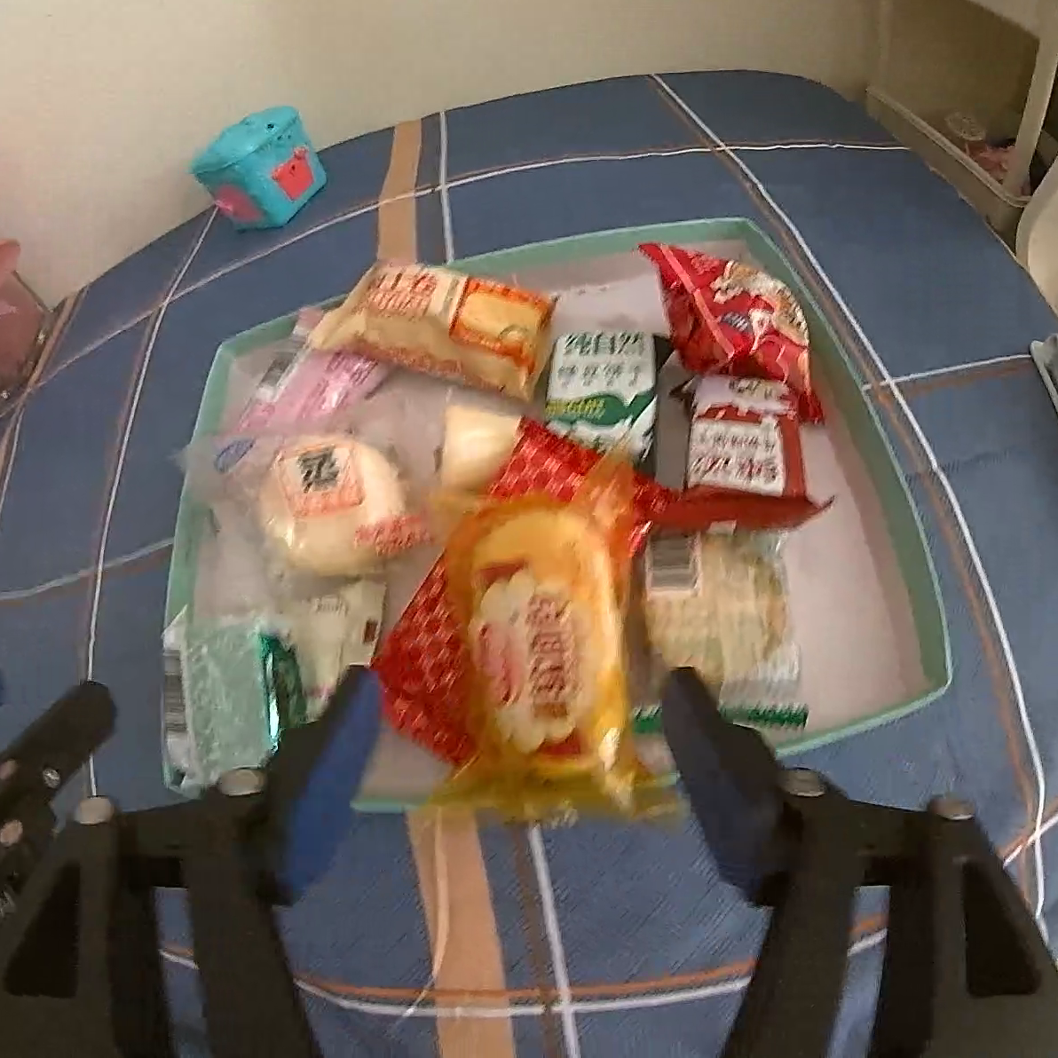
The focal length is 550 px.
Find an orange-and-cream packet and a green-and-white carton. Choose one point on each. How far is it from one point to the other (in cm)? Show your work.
Orange-and-cream packet: pixel (445, 331), depth ≈ 21.1 cm
Green-and-white carton: pixel (604, 384), depth ≈ 19.8 cm
Difference in the image plane ≈ 6.7 cm
Depth difference = 21.1 - 19.8 = 1.3 cm
Distance = √(difference in the image plane² + depth difference²) = √(6.7² + 1.3²) = 6.8 cm
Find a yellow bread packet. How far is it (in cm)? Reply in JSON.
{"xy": [547, 651], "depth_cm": 12.6}
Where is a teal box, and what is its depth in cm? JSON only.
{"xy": [258, 171], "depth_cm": 30.9}
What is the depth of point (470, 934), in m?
0.154
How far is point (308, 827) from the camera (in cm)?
7.1
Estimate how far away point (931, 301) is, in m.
0.218
